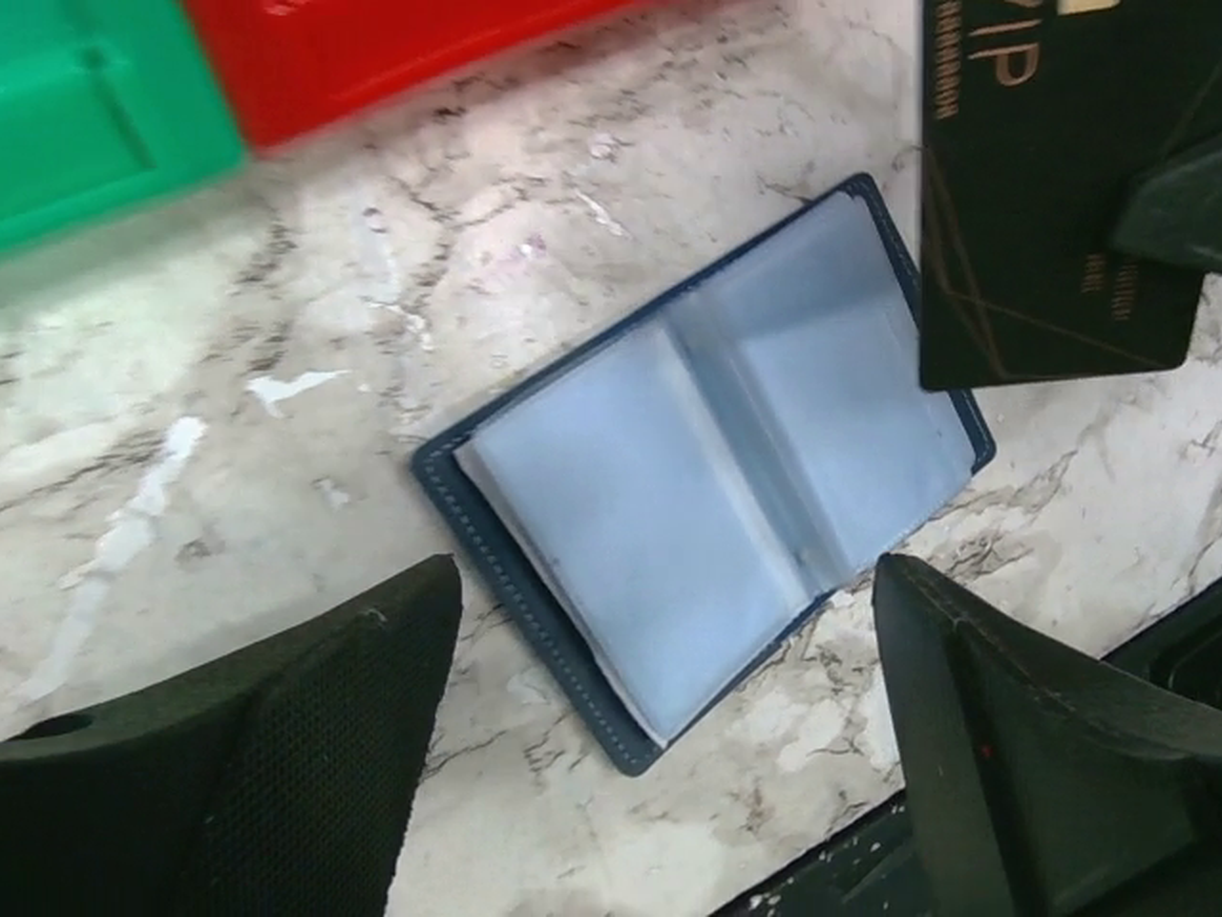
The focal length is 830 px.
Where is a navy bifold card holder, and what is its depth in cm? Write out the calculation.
Location: (690, 478)
Endpoints: (634, 313), (820, 602)
Apparent size = sqrt((820 - 634)^2 + (602 - 313)^2) = 344 px
Real size ≈ 9.9 cm
Distance = focal length * real size / apparent size = 830 * 9.9 / 344 = 23.9 cm
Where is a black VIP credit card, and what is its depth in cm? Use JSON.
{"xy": [1077, 86], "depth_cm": 13.6}
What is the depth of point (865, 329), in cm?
24.2
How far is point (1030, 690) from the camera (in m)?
0.084
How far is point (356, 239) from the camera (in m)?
0.187
